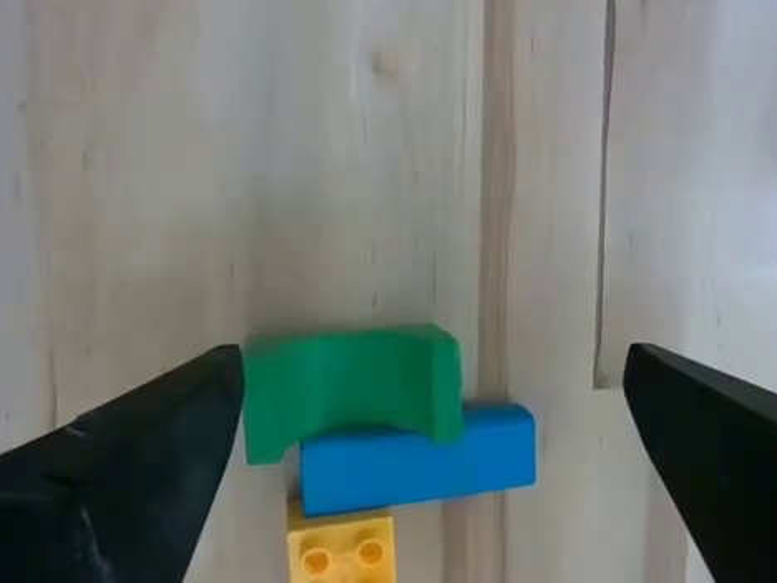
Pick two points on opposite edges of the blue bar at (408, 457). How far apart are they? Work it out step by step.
Real size ≈ 7.5 cm
Edge pixels: (300, 473), (535, 440)
Apparent size = √((535 - 300)² + (473 - 440)²) = 237 px
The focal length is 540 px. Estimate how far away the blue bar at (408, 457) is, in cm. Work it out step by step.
Depth = focal length × real size / apparent size = 540 × 7.5 / 237 = 17.1 cm
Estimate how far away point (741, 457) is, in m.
0.078
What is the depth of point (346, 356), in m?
0.167
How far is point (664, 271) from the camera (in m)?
0.195
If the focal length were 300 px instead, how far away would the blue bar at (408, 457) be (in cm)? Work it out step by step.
Depth = focal length × real size / apparent size = 300 × 7.5 / 237 = 9.5 cm
